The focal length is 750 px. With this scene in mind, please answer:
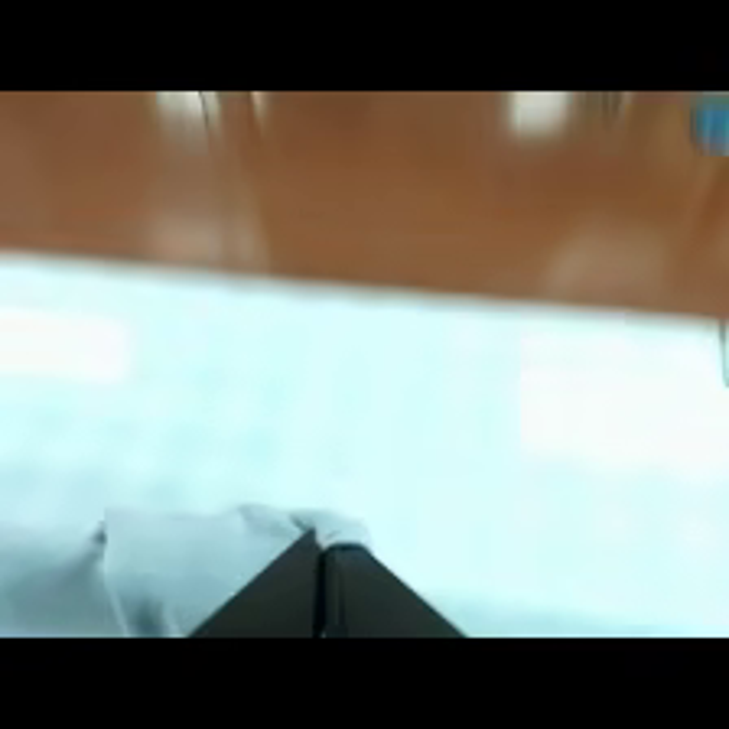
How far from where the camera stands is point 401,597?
0.492 ft

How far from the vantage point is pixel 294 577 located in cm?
15.9

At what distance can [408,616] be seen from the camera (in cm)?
13.9

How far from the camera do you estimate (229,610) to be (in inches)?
5.60

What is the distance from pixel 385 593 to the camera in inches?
5.93

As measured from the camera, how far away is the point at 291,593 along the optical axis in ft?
0.494
